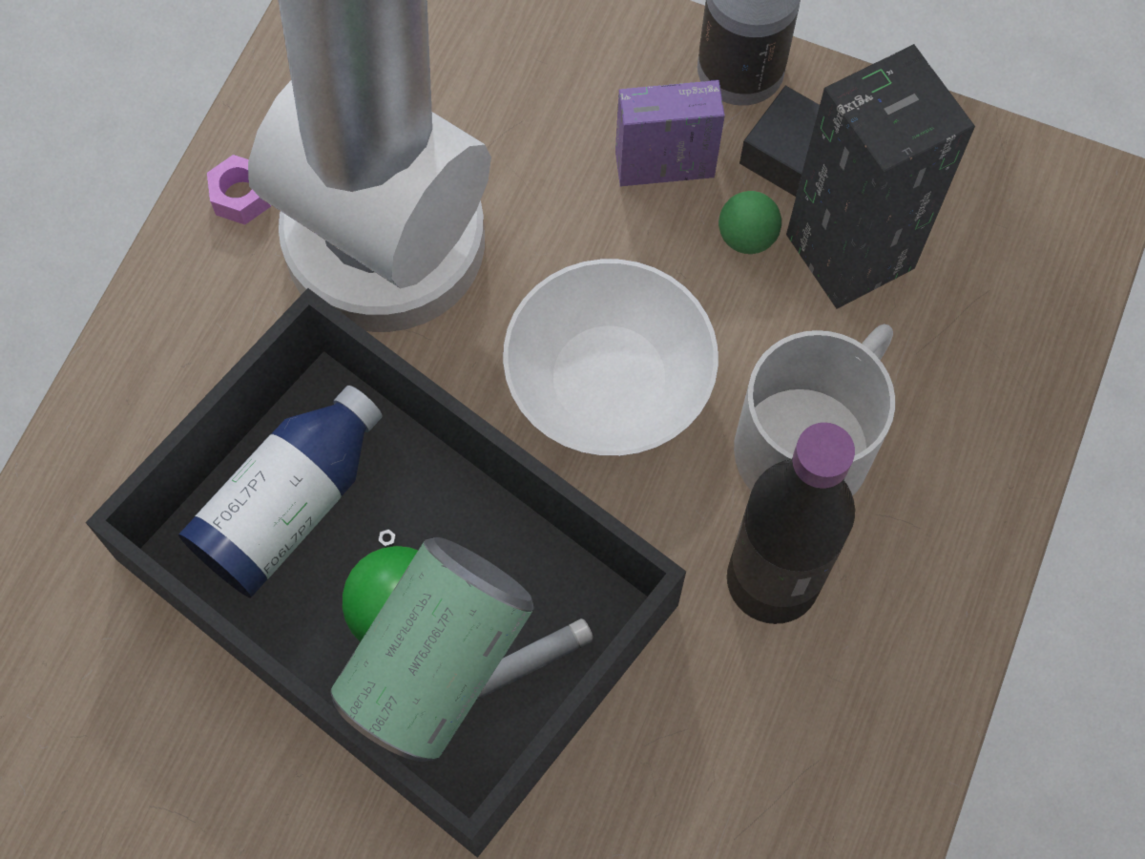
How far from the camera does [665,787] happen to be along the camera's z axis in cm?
103.8

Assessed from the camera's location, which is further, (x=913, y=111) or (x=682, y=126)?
(x=682, y=126)

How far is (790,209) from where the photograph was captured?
3.888 feet

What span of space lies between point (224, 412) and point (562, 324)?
23.1 cm

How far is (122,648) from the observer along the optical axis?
106.8 centimetres

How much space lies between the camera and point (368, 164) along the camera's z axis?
1006 mm

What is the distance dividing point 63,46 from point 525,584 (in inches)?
58.81

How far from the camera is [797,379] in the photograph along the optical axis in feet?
3.656

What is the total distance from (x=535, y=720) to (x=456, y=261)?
0.307 m

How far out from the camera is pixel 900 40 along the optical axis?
2.290 m

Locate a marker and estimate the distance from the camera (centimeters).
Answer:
(538, 655), 104.9 centimeters

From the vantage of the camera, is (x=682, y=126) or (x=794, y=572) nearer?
(x=794, y=572)

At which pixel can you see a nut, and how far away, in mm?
(232,205), 1160 mm

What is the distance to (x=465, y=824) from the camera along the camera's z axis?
3.134ft

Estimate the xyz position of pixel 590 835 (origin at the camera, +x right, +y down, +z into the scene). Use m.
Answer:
(0.011, 0.245, 1.027)

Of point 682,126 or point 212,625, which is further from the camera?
point 682,126

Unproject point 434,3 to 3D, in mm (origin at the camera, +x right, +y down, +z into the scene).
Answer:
(-101, -312, 1246)

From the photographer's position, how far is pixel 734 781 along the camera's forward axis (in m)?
1.040

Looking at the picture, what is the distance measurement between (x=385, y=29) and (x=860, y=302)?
0.412m
